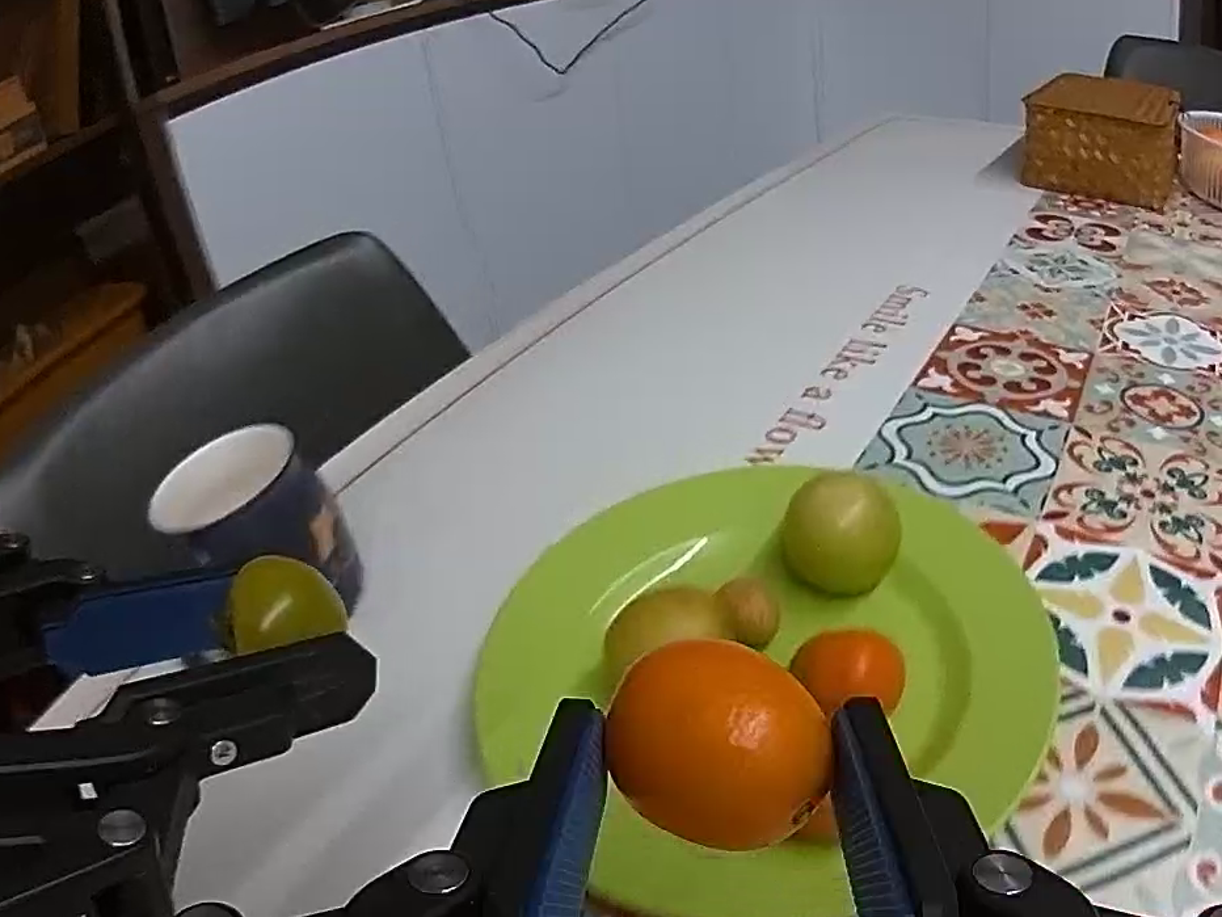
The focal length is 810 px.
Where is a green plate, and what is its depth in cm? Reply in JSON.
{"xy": [970, 632], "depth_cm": 29.9}
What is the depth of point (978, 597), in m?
0.310
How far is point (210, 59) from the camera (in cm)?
100.1
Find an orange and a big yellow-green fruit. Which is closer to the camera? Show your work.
Orange: at (716, 745), depth ~ 10.1 cm
Big yellow-green fruit: at (839, 538), depth ~ 31.4 cm
Depths: 10.1 < 31.4
Answer: orange
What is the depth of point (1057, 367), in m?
0.473
